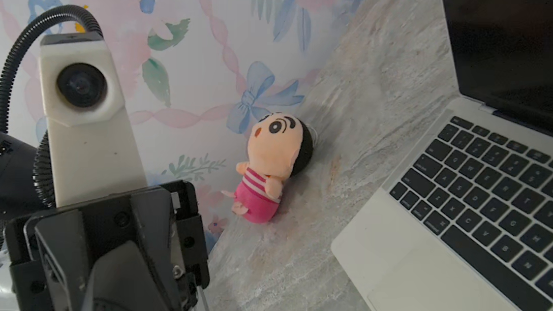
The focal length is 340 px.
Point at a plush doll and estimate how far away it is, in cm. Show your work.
Pixel: (279, 146)
Edges: (244, 217), (293, 117)
Span in pixels = sqrt((293 - 244)^2 + (217 - 117)^2) = 111 px
True span ≈ 17.1 cm
Depth = focal length * true span / span in pixels = 340 * 17.1 / 111 = 52.4 cm
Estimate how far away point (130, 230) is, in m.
0.18
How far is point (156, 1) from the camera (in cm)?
62.4
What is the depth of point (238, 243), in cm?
65.8
